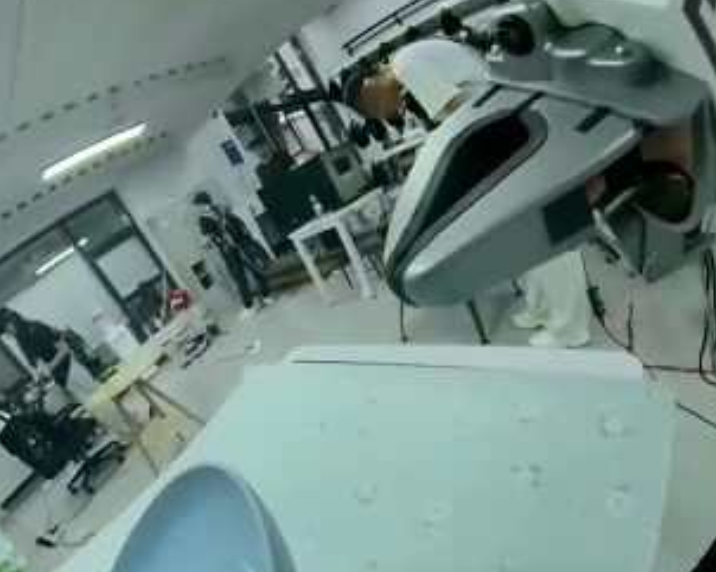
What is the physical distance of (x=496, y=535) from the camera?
23.8 cm

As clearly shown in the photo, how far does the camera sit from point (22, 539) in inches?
69.90

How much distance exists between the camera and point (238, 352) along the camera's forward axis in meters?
3.57

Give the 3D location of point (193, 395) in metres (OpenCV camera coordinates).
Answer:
(-1.549, 0.971, 3.043)

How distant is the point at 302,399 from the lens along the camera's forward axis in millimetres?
553

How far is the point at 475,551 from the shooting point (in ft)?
0.76

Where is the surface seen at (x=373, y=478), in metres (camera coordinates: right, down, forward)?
(0.022, 0.199, 0.344)

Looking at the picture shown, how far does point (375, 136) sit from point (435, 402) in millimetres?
3282

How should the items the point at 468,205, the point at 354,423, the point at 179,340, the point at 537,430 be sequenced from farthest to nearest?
the point at 179,340 → the point at 354,423 → the point at 537,430 → the point at 468,205

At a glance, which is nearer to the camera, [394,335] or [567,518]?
[567,518]

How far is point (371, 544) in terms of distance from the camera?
0.878ft

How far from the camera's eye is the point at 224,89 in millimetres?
4786

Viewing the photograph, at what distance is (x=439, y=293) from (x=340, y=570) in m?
0.27

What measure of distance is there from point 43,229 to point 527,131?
5.79 metres

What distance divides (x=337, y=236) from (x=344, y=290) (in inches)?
26.53

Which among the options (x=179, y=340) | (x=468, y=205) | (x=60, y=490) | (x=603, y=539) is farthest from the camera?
(x=179, y=340)

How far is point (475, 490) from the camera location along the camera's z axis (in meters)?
0.29

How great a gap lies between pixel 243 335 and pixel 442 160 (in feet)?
13.56

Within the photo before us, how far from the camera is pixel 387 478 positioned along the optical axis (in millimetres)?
338

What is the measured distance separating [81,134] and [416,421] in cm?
444.9

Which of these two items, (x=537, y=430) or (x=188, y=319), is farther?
(x=188, y=319)

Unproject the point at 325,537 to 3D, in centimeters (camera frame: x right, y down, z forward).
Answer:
(-2.4, 24.0, 28.9)

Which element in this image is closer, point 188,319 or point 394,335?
point 394,335
